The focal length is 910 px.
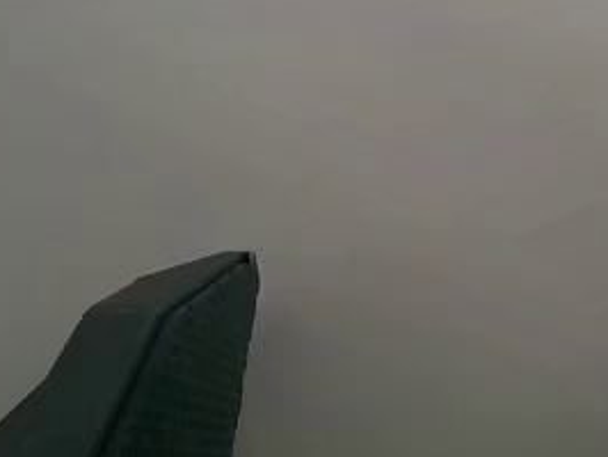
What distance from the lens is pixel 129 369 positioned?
0.233ft

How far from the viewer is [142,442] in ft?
0.23

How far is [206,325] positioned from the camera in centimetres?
8.4

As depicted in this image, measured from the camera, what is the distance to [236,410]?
93 mm
